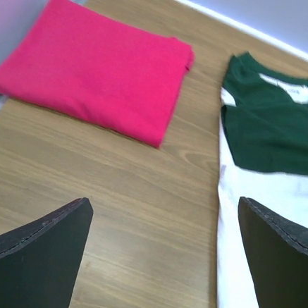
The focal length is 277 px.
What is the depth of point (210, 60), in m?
0.49
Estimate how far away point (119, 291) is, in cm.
31.3
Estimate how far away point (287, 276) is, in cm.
8.8
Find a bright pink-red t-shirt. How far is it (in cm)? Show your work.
Location: (96, 67)
Endpoints: (21, 42), (177, 97)
Size in pixels = sqrt((177 - 21)^2 + (97 - 42)^2) = 165 px
Real size: about 23.6 cm
Distance = focal length * real size / size in pixels = 277 * 23.6 / 165 = 39.6 cm
